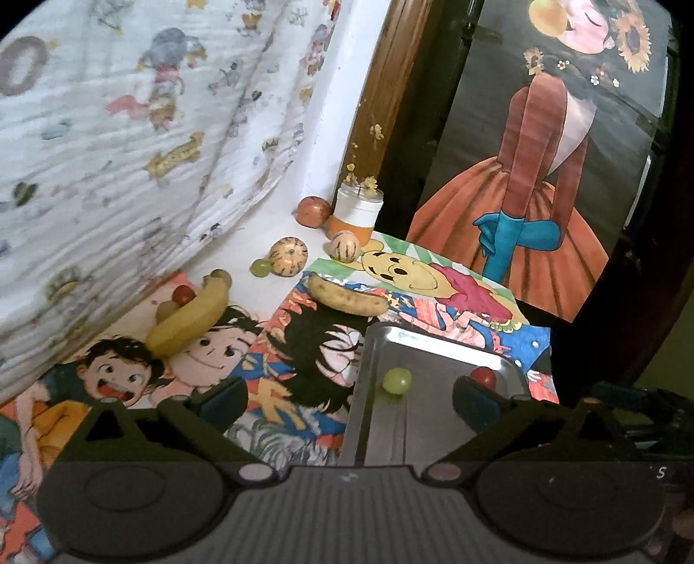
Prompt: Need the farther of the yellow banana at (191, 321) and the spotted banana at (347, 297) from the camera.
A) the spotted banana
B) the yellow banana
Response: A

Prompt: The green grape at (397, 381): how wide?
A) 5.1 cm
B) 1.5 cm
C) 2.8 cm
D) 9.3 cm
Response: C

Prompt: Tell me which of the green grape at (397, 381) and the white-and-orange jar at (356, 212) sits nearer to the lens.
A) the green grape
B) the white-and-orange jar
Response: A

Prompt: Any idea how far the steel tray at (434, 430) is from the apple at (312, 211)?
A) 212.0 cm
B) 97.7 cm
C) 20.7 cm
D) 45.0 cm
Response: D

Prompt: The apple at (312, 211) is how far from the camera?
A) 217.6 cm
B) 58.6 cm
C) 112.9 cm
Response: B

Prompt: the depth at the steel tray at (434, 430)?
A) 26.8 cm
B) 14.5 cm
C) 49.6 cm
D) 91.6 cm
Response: A

